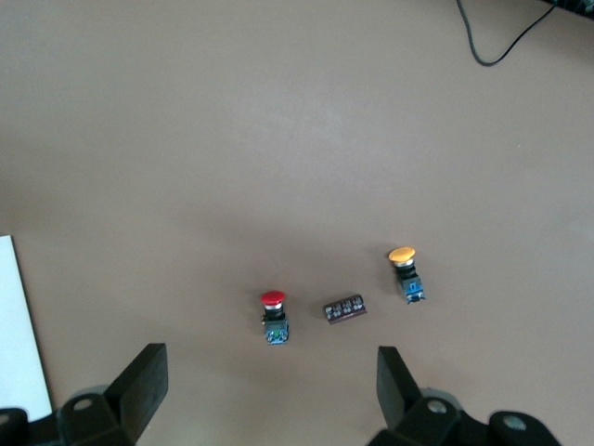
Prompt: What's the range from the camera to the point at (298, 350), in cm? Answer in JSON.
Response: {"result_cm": 59.2}

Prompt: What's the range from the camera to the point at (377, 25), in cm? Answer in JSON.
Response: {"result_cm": 52.4}

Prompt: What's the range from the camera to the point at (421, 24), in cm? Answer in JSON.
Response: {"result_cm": 52.2}

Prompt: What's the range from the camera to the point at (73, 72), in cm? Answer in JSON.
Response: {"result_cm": 54.4}

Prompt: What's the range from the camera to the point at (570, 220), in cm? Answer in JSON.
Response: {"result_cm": 55.2}

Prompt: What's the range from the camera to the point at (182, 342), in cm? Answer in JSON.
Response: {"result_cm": 59.6}

